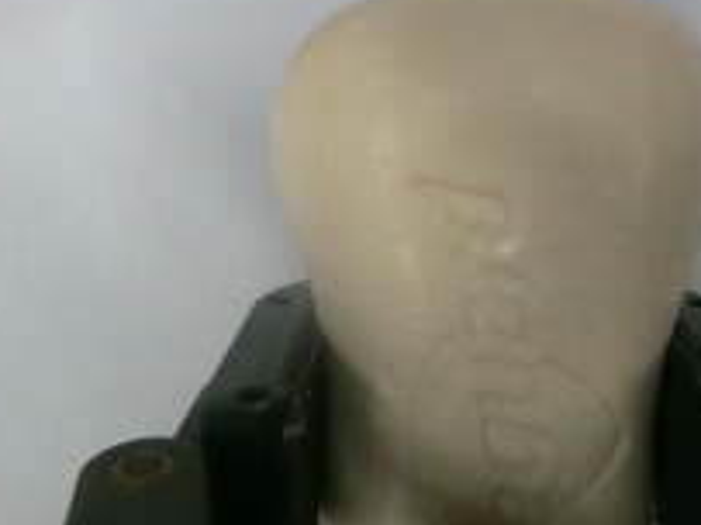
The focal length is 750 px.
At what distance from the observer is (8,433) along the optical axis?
15.3cm

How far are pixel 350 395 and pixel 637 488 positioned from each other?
33mm

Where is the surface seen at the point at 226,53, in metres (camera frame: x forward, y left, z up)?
(0.148, 0.023, 0.040)

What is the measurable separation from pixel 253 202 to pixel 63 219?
37 mm

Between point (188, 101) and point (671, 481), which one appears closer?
point (671, 481)

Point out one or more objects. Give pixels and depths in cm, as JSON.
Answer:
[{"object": "cream soap bar", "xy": [498, 322], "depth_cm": 7.3}]

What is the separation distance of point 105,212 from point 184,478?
9.5cm

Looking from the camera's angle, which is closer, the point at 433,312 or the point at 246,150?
the point at 433,312

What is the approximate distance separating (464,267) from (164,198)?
92mm

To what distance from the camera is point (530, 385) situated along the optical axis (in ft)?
0.241

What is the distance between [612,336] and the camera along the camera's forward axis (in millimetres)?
74

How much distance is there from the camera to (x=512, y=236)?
70 millimetres

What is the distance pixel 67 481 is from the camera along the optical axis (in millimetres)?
154

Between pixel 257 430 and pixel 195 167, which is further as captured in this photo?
pixel 195 167

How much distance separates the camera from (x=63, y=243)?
15.1 cm

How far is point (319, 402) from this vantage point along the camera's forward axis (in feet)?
0.273

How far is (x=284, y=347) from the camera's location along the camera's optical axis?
8.3 cm

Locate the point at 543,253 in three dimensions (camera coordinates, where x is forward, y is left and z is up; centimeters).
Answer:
(7.0, -1.8, 0.1)
